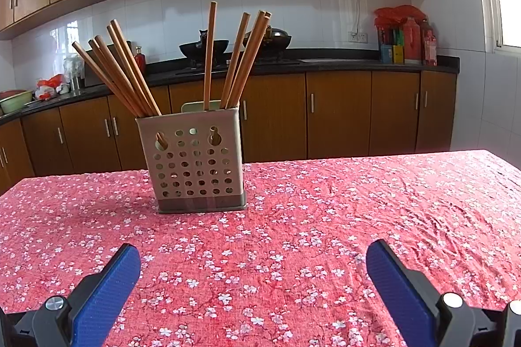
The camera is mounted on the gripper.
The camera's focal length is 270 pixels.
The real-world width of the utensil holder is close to thirteen centimetres.
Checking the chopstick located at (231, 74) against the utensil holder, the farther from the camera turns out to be the utensil holder.
